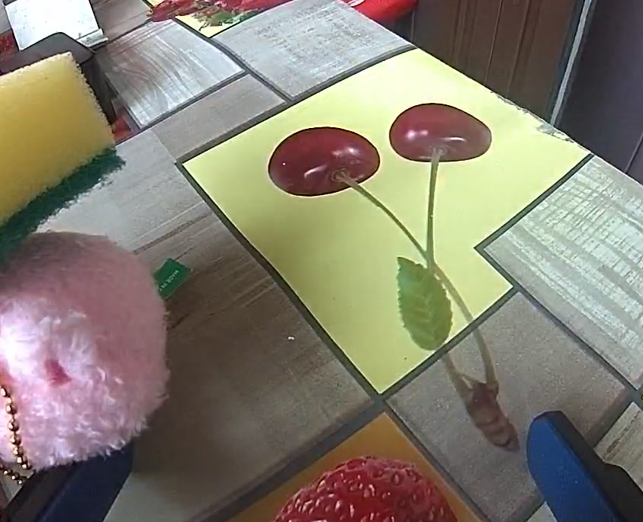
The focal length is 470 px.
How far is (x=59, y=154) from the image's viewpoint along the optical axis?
0.075 metres

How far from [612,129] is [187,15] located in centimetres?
36.6

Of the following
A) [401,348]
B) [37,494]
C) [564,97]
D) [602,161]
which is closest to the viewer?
[37,494]

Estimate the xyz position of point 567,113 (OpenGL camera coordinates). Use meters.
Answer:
(0.188, 0.115, -0.315)

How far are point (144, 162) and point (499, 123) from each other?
0.466ft

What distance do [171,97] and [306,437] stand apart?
167mm

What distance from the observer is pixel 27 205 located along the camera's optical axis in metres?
0.070

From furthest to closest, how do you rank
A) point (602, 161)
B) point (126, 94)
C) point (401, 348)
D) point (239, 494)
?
point (126, 94), point (602, 161), point (401, 348), point (239, 494)

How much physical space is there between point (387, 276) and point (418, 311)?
0.014 m

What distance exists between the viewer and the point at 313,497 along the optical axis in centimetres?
9.8

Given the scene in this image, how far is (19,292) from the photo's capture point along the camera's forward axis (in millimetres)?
68

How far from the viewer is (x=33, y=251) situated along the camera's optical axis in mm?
76

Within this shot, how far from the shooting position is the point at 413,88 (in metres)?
0.189

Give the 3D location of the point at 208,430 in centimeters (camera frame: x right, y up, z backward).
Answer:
(-2.8, -4.2, -10.9)

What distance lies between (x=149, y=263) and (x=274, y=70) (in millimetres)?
113

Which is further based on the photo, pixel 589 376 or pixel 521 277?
pixel 521 277

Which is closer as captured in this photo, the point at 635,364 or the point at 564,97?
the point at 635,364

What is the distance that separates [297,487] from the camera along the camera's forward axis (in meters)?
0.100

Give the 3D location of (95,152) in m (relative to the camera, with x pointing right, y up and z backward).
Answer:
(-0.044, 0.021, -0.082)

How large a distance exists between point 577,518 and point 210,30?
0.879 feet

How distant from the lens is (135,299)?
0.281 feet

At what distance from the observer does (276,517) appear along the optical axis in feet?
0.313

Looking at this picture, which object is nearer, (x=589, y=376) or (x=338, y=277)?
(x=589, y=376)
